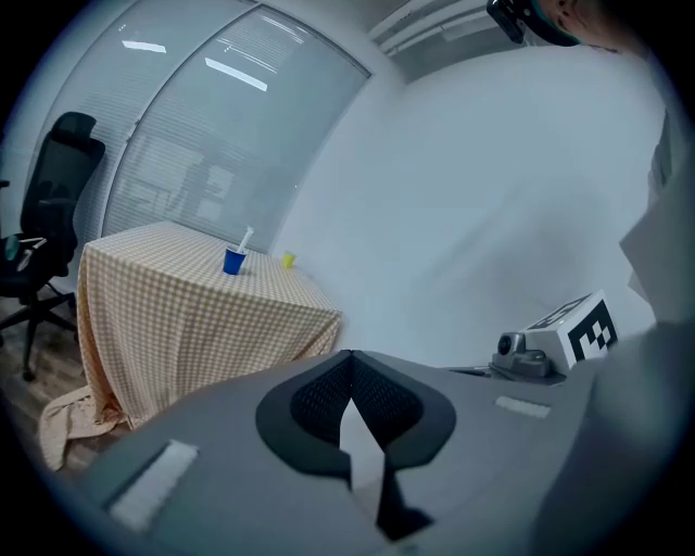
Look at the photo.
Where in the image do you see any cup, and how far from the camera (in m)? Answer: (235,261), 0.433 meters
